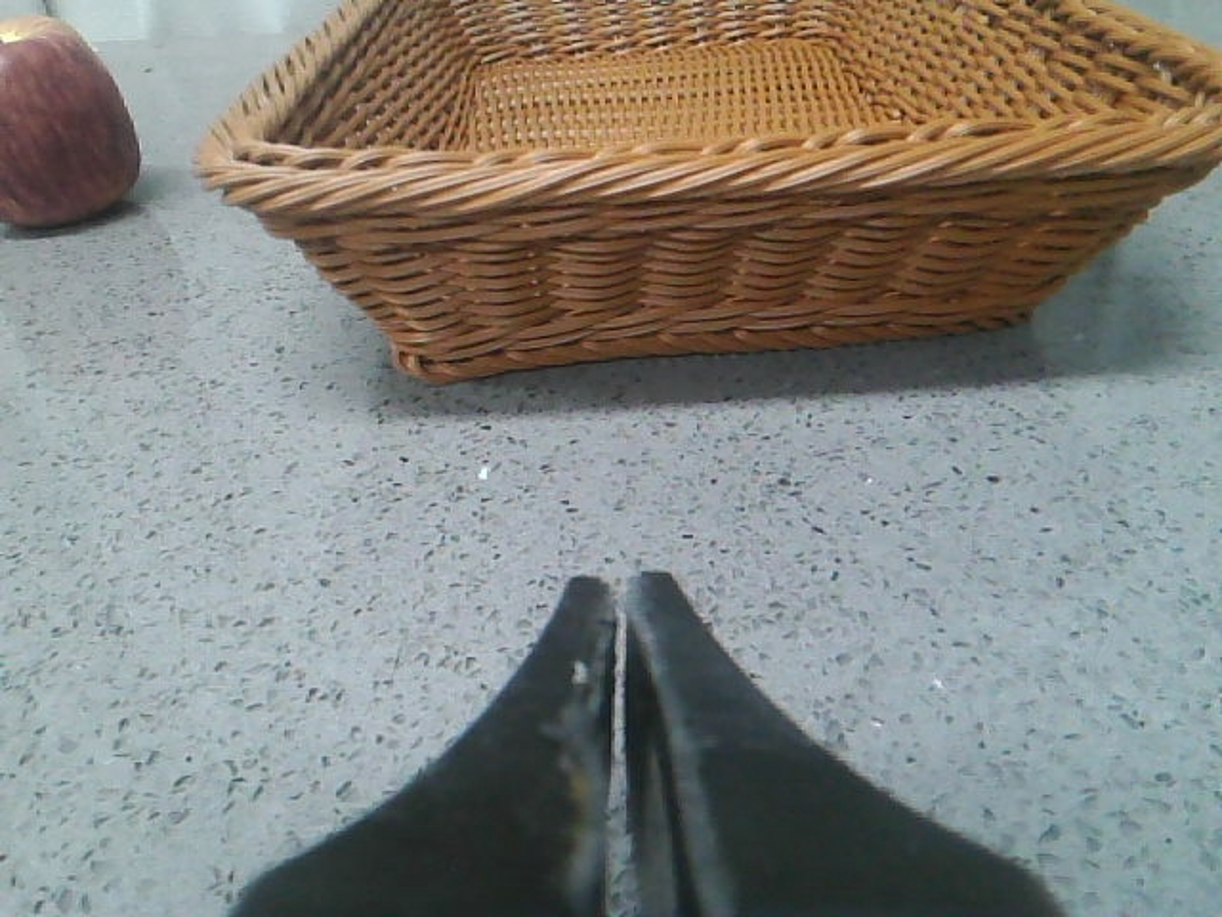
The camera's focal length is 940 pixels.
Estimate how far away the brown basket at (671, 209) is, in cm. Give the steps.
Actual size: about 20.4 cm
Edge pixels: (220, 191), (1179, 191)
Apparent size = 1179 - 220 = 959 px
Distance from the camera = focal length * actual size / apparent size = 940 * 20.4 / 959 = 20.0 cm
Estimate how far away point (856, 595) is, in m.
0.180
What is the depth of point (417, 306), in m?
0.227
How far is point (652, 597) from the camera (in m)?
0.103
